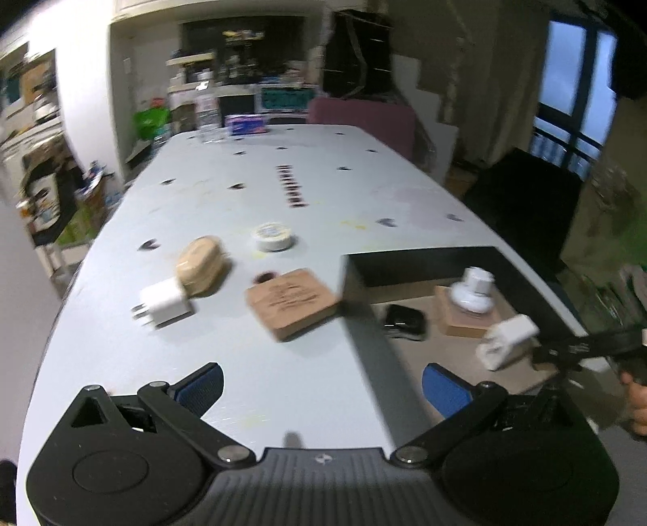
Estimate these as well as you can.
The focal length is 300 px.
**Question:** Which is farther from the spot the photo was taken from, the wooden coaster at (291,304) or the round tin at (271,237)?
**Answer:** That's the round tin.

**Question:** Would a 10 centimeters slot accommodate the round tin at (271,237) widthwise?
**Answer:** yes

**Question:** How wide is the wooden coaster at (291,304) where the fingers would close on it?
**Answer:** I'd say 7.7 centimeters.

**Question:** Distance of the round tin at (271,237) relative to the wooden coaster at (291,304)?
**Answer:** approx 12.5 centimeters

